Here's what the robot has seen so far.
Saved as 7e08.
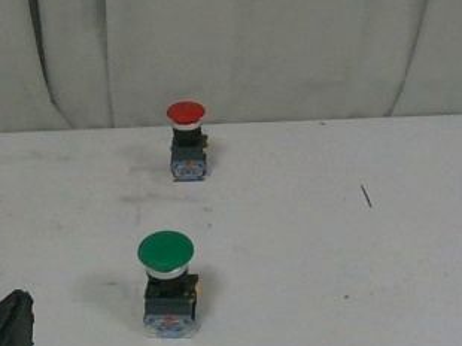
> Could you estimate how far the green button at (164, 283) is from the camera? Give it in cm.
40
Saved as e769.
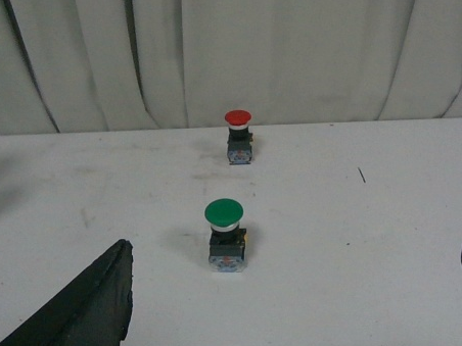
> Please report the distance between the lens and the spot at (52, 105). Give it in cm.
68
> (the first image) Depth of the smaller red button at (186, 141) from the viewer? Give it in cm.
58
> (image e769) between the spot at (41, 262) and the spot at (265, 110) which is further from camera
spot at (265, 110)
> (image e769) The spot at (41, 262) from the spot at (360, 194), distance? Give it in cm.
40
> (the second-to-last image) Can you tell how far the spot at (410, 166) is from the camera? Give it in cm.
63
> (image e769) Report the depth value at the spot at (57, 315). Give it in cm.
7
